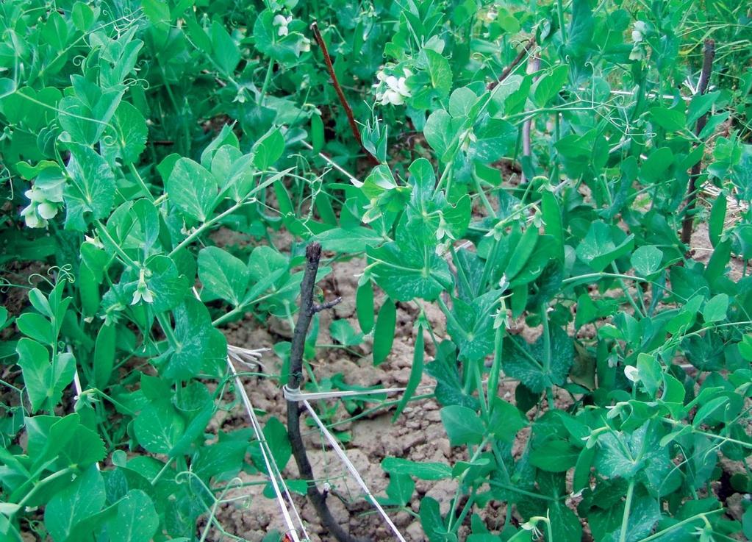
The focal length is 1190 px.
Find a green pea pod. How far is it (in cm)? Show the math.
Position in the image: (413, 372)
Edge pixels: (395, 421), (422, 321)
Size in the image = √((422 − 395)² + (421 − 321)²) = 104 px
Physical size ≈ 9.4 cm
Distance = focal length × physical size ÷ size in the image = 1190 × 9.4 ÷ 104 = 107.6 cm
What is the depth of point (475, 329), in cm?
104.9
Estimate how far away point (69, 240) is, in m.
1.244
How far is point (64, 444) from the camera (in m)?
0.911
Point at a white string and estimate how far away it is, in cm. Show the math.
Position in the image: (339, 393)
Edge pixels: (285, 395), (432, 387)
Size in the image = √((432 − 285)² + (395 − 387)²) = 147 px
Physical size ≈ 13.7 cm
Distance = focal length × physical size ÷ size in the image = 1190 × 13.7 ÷ 147 = 110.9 cm
